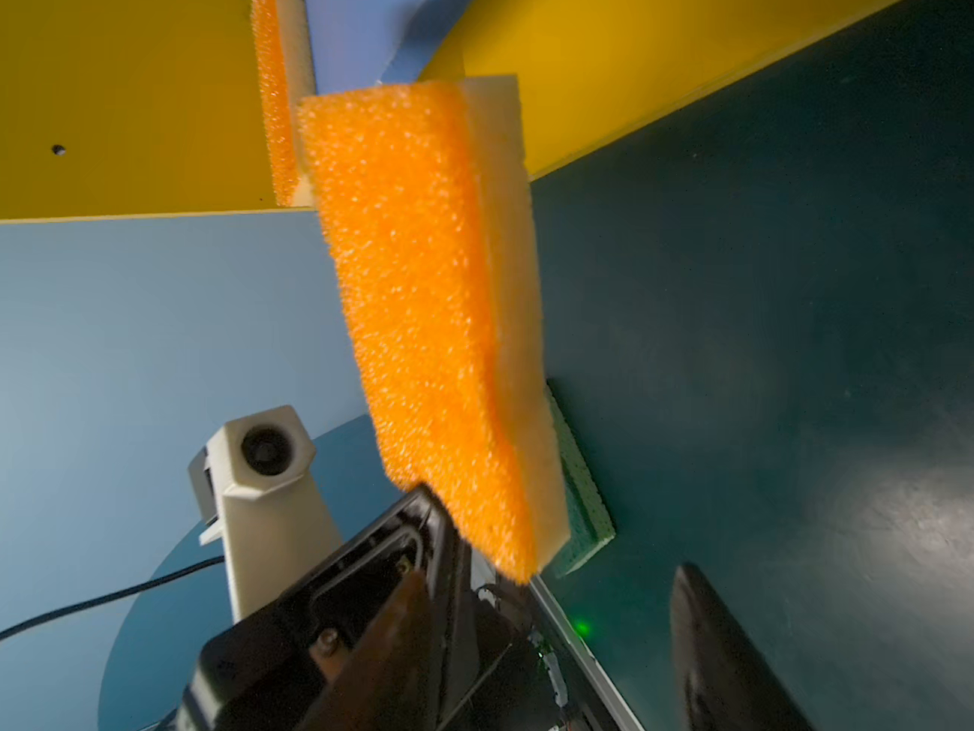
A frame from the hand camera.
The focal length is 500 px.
[request] Say how far the tool tip is from the orange sponge at pixel x=413, y=153. Use cm. Digits only.
[reply] 8.3
